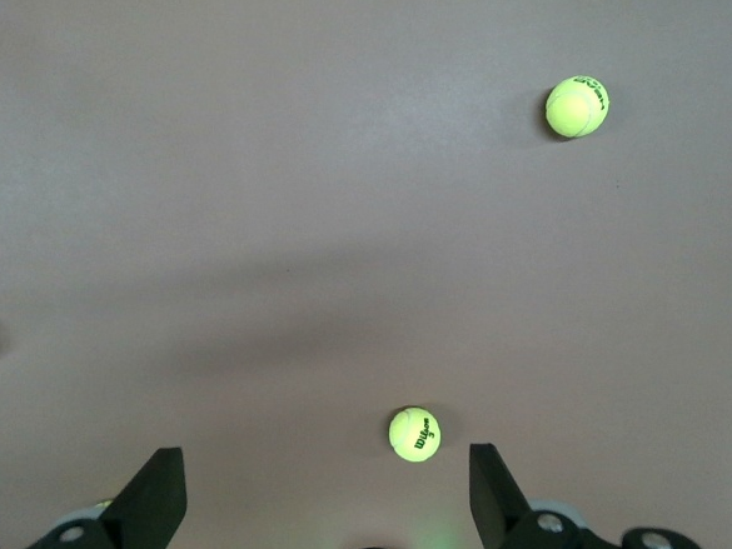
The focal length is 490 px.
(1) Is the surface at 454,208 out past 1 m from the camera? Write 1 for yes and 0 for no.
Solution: 0
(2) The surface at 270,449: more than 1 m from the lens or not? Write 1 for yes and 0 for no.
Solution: 0
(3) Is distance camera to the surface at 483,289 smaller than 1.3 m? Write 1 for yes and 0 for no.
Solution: 1
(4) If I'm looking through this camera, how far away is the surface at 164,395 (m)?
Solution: 0.677 m.
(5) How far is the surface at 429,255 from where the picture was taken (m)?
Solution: 0.632 m.
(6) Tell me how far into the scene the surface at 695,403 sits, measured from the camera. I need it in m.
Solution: 0.668 m.
